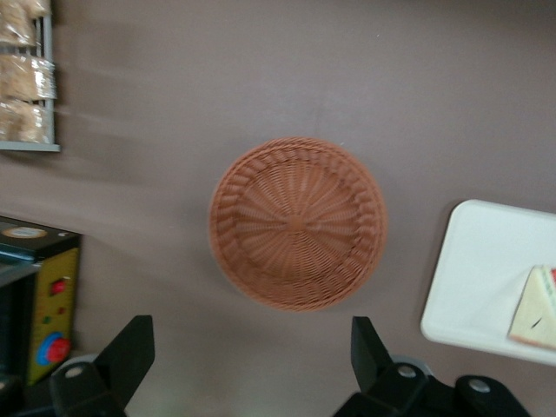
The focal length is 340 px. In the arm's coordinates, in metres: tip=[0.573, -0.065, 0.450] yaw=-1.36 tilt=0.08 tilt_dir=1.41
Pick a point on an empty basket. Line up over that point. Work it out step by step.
Empty basket: at (296, 221)
Going straight down, the gripper lands at: (291, 208)
Offset right in the image: about 0.009 m
Offset up in the image: about -0.023 m
Image right, in the arm's axes = (cos(yaw), sin(yaw)) = (cos(-1.36), sin(-1.36)) = (0.209, -0.978)
Image up, in the arm's axes = (-sin(yaw), cos(yaw)) = (0.978, 0.209)
Move = offset right * image right + offset up * image up = 0.009 * (0.209, -0.978) + (-0.023) * (0.978, 0.209) = (-0.021, -0.014) m
Target = tip + move = (0.573, -0.065) + (-0.021, -0.014) = (0.552, -0.079) m
Length of the move = sqrt((-0.021)^2 + (-0.014)^2) = 0.025 m
Lined up before the move (within 0.02 m)? 0.025 >= 0.02, so no
